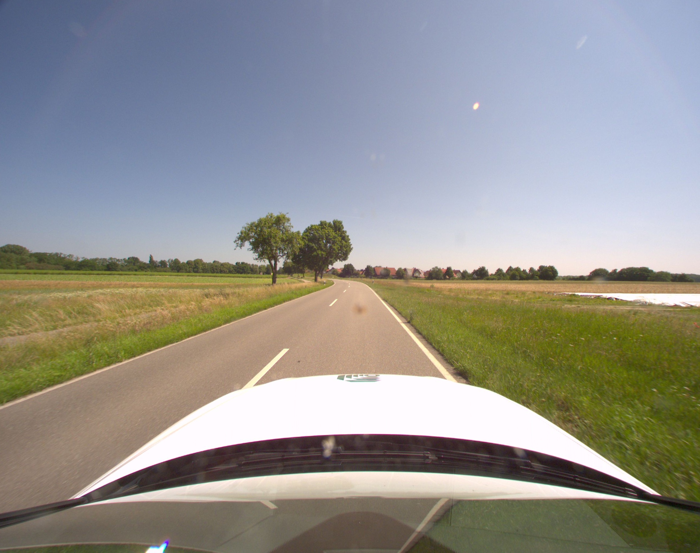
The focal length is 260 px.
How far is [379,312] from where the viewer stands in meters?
10.9

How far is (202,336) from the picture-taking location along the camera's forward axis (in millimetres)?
7204

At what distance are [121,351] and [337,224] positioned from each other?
1780 inches

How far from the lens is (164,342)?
6.18 m

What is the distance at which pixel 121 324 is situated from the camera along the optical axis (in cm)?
711

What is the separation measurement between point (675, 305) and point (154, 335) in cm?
3476

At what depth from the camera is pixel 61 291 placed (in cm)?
3188

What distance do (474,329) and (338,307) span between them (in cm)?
706

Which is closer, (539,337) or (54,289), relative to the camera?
(539,337)

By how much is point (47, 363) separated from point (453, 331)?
7.77m

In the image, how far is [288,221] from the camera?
26.9 m

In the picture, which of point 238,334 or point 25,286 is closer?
point 238,334

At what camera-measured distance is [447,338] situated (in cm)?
541

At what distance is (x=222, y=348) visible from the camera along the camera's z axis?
577cm

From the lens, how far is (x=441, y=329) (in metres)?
6.39

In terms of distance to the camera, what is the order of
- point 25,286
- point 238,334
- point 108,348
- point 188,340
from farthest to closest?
point 25,286
point 238,334
point 188,340
point 108,348

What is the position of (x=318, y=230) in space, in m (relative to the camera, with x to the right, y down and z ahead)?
(-6.71, -8.04, 48.10)

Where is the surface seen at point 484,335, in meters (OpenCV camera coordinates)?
(3.24, 1.49, 6.53)

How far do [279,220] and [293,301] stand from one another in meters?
12.1

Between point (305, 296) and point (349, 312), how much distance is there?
10.3 metres

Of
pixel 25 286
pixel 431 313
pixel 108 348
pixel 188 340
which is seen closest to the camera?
pixel 108 348

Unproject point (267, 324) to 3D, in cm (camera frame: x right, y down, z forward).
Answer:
(-281, 159, 842)

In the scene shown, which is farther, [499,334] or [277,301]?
[277,301]
